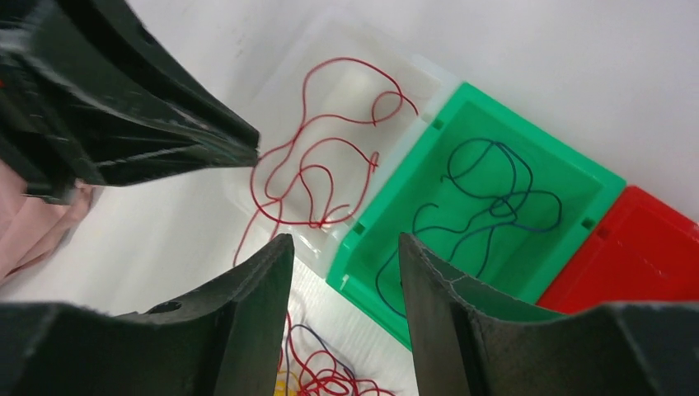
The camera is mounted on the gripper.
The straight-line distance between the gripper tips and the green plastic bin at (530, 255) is 0.169 m.
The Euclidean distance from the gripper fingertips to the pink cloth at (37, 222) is 0.377 m.
